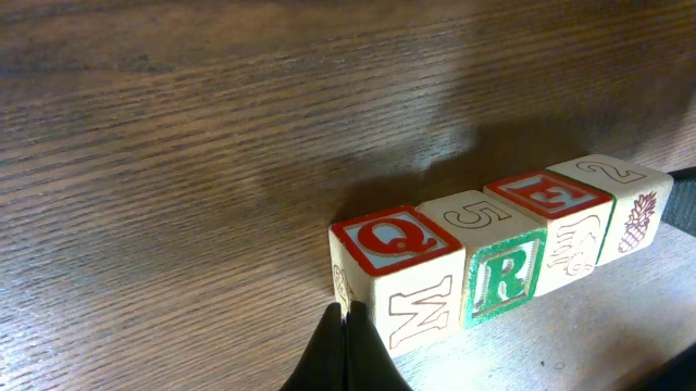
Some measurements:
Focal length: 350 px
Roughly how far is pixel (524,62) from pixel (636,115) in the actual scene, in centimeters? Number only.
7.4
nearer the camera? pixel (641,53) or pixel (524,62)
pixel (524,62)
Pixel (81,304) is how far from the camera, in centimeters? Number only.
9.0
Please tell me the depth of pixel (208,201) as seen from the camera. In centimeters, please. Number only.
9.3
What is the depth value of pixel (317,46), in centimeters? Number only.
8.9
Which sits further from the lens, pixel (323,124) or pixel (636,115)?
pixel (636,115)
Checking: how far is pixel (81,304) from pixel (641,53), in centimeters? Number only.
20.6
